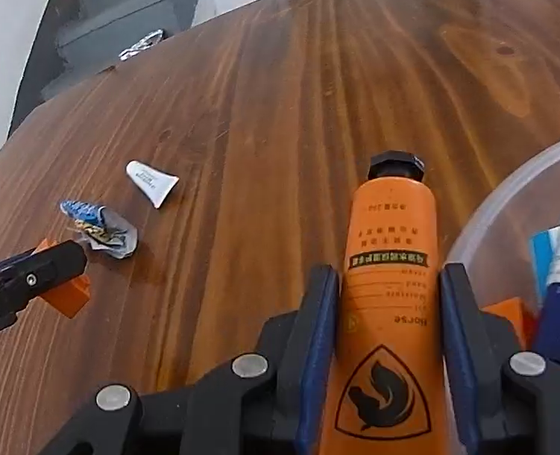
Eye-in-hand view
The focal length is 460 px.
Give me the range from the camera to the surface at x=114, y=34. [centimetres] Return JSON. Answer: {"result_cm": 171.9}
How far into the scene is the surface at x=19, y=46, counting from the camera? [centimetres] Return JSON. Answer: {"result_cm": 179.7}
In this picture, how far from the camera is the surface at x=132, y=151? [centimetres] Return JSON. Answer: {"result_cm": 47.7}
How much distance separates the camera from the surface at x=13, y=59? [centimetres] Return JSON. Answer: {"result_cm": 178.9}
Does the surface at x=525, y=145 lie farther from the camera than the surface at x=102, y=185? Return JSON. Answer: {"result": false}
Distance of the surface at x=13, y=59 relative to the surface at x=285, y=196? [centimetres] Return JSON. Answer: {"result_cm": 208.0}
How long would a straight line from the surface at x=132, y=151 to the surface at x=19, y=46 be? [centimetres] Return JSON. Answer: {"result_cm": 186.1}
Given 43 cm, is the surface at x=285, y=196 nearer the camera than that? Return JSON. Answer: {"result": true}
